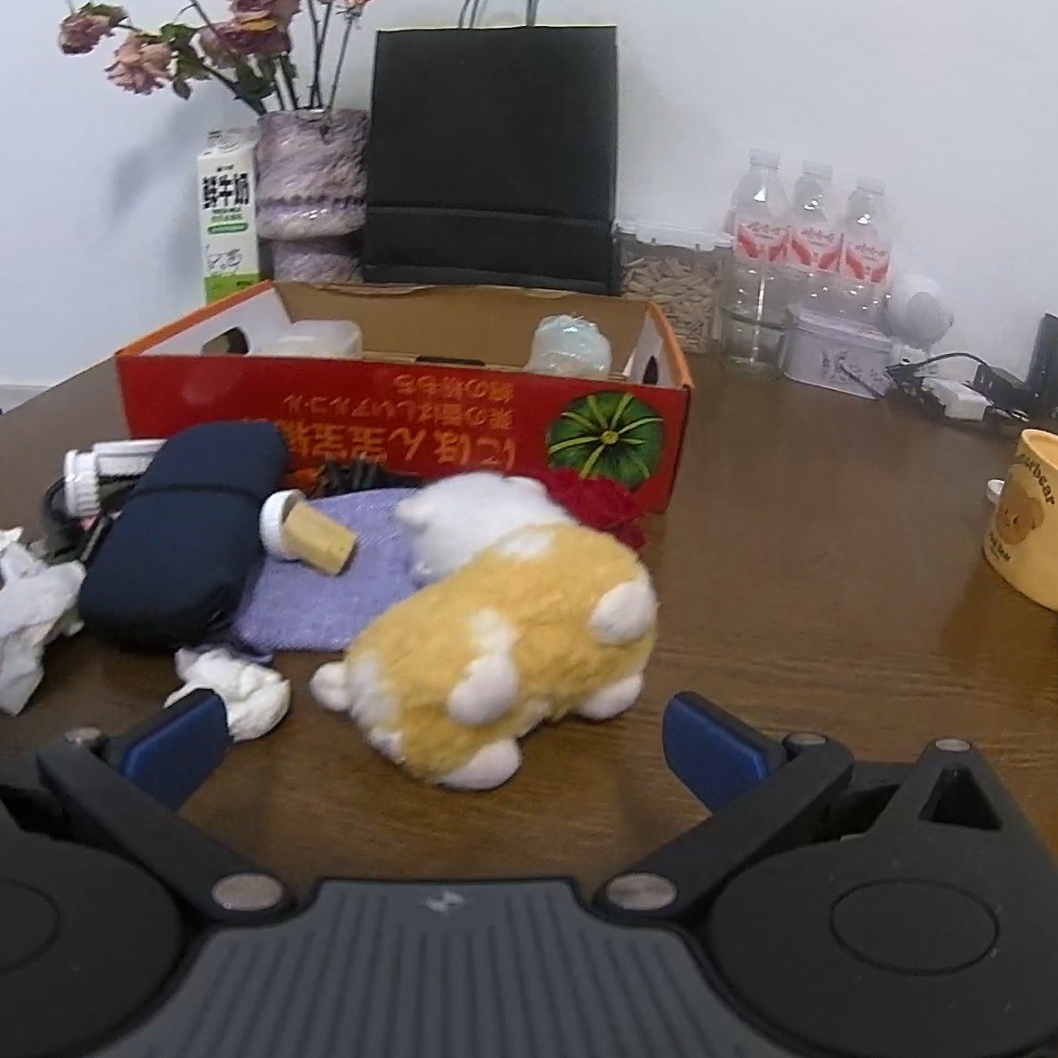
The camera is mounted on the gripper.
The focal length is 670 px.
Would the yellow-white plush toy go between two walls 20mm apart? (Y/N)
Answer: N
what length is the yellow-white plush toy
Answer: ~97mm
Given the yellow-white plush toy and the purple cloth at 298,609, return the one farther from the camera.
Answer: the purple cloth
